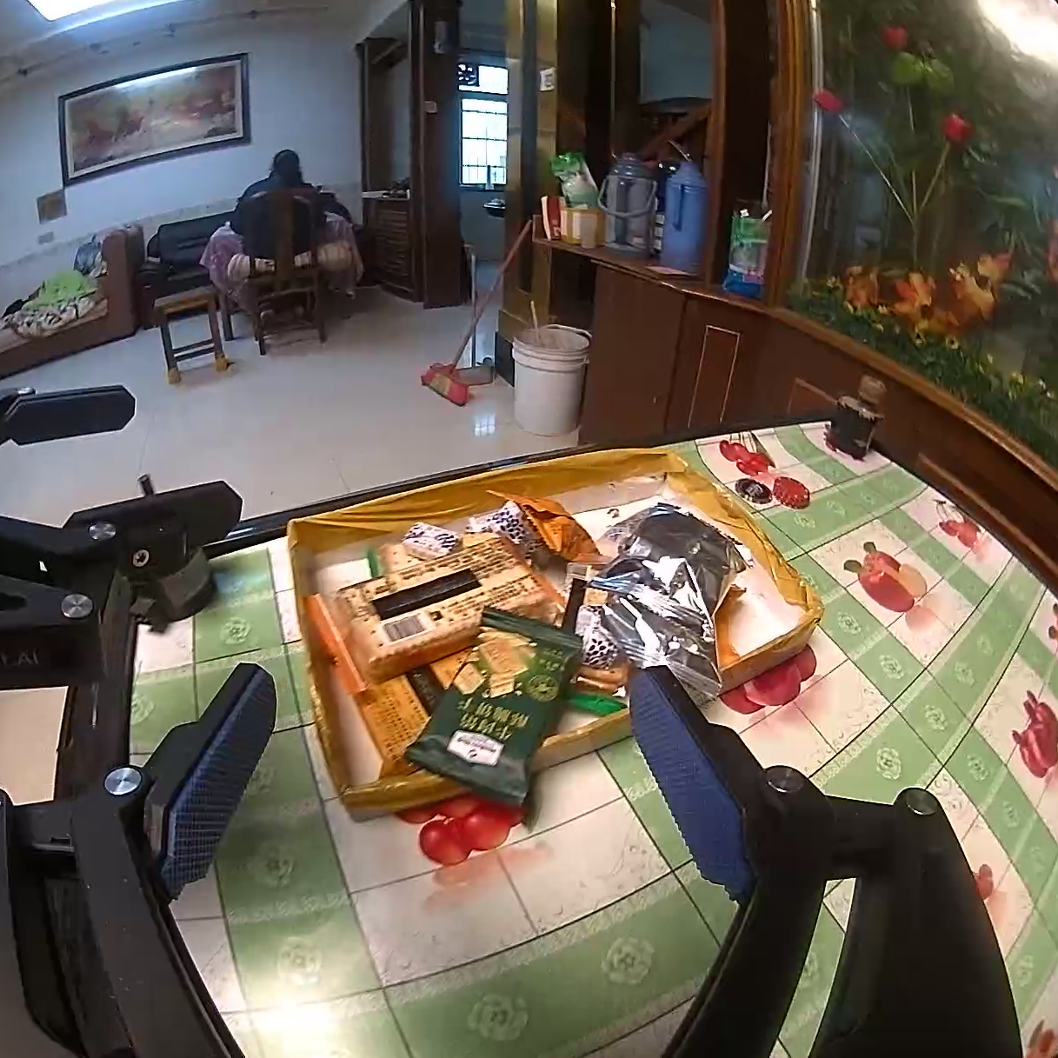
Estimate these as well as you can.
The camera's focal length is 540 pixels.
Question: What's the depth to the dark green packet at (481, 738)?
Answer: It's roughly 207mm from the lens.

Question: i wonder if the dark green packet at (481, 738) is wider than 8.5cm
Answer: no

